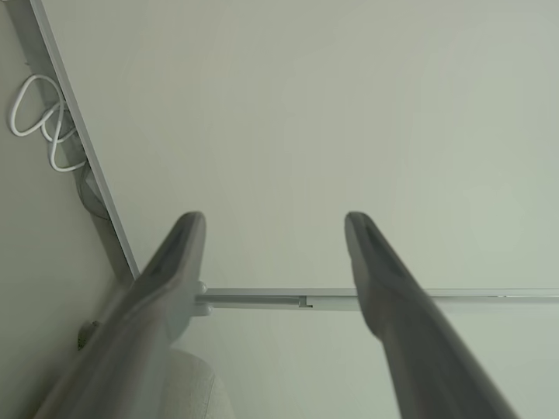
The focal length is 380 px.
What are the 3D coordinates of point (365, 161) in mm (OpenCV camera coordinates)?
(168, -95, 730)

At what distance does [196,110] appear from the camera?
27.72 inches

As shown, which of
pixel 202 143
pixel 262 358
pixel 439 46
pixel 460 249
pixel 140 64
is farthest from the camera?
pixel 262 358

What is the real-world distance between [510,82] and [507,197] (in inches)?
9.35

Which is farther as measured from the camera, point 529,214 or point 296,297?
point 296,297

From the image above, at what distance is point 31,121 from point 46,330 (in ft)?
1.324

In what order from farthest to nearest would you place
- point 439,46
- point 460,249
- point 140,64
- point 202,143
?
point 460,249 > point 202,143 > point 140,64 > point 439,46

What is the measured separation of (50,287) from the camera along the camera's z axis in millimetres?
758

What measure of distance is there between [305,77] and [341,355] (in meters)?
0.771

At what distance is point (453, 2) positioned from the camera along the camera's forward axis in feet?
1.854

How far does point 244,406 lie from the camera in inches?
49.41

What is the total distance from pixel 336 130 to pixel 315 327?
1.810ft

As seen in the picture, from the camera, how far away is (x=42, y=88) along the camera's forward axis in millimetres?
734

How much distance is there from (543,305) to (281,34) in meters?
0.855

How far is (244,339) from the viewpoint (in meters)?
1.069

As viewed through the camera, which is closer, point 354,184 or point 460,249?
point 354,184

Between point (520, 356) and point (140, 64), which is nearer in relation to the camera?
point (140, 64)

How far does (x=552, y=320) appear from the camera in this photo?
90.8 centimetres

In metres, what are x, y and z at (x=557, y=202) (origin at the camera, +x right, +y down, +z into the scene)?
(0.563, -0.013, 0.742)

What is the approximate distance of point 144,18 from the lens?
62.0 cm

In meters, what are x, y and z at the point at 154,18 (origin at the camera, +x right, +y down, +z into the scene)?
(-0.206, -0.318, 0.619)

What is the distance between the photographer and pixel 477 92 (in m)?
0.639

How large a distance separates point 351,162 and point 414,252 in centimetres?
27.2
